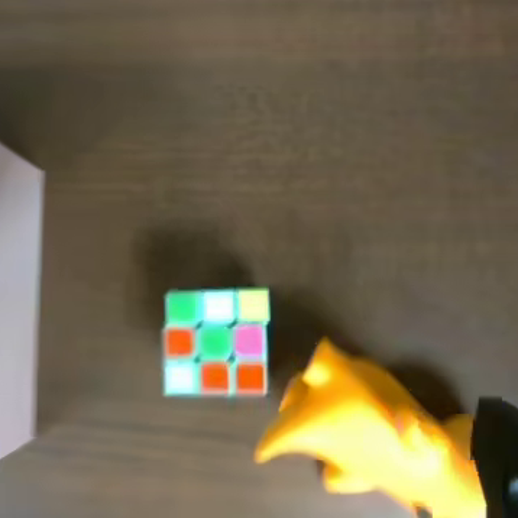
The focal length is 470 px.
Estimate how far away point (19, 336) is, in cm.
29.7
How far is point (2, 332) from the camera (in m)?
0.28
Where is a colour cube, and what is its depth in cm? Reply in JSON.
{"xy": [216, 317], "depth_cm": 25.1}
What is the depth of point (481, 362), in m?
0.29
